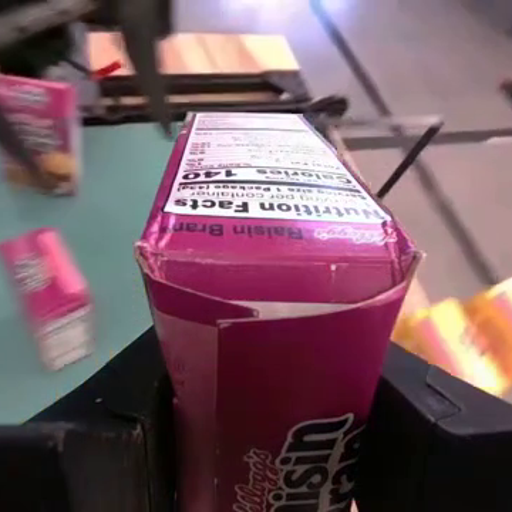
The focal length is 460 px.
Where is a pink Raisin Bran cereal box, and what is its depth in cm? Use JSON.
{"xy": [278, 256], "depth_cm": 5.9}
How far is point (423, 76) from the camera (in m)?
2.260
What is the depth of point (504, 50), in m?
2.562
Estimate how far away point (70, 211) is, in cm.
50.0
